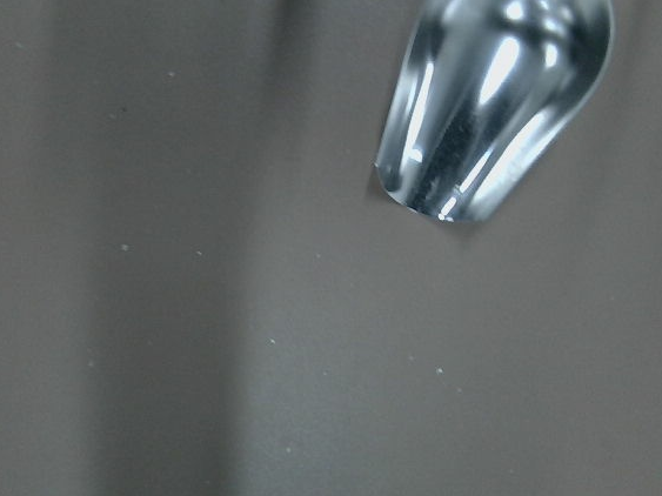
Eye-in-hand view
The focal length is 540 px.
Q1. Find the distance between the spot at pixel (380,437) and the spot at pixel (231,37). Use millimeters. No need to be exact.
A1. 252 mm

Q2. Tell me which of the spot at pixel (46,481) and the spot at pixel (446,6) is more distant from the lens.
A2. the spot at pixel (46,481)

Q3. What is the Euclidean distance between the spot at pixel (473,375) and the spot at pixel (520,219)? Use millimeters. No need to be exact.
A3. 99 mm

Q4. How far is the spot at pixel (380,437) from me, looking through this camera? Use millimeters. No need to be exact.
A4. 336 mm

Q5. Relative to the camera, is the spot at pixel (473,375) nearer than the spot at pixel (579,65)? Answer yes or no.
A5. no

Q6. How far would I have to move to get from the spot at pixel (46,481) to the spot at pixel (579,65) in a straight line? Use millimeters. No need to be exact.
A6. 386 mm

